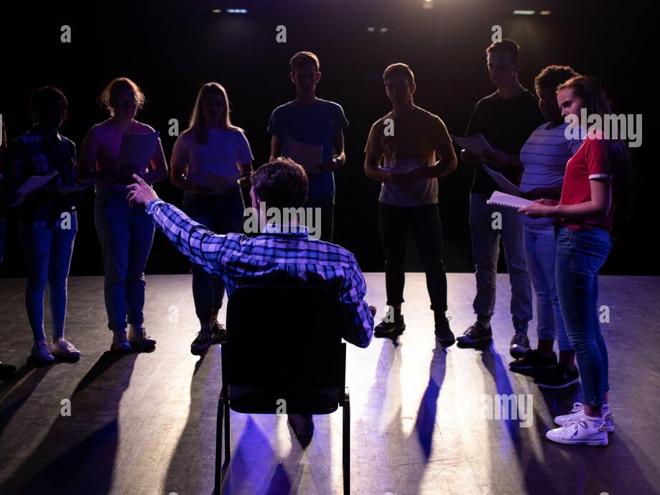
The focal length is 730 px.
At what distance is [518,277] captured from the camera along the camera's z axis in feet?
13.7

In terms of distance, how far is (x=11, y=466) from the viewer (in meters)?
2.69

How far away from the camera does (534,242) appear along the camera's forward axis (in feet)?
12.4

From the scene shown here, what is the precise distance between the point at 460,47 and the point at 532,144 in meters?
5.42

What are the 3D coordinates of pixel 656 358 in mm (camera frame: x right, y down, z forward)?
(1838, 625, 4252)

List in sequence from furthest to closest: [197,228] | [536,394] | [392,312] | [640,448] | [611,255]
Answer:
[611,255], [392,312], [536,394], [640,448], [197,228]

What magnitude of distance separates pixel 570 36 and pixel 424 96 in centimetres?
181

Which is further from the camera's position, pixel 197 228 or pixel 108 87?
pixel 108 87

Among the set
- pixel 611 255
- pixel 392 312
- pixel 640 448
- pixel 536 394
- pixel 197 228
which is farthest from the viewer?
pixel 611 255

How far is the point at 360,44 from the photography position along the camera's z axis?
900 centimetres

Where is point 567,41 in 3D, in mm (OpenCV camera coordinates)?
(2802, -2437, 8884)

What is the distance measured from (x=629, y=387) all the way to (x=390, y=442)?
145 cm

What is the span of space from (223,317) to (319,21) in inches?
178

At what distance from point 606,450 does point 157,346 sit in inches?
98.8

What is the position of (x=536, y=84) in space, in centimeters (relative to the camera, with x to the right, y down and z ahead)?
(106, -84, 387)

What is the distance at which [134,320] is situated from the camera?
165 inches

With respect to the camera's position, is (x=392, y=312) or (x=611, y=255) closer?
(x=392, y=312)

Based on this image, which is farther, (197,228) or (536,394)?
(536,394)

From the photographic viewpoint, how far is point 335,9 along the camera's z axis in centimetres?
778

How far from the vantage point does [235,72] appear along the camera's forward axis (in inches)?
344

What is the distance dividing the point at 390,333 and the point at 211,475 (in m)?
2.10

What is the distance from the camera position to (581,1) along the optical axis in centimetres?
802

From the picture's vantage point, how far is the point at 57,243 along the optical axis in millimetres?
3829
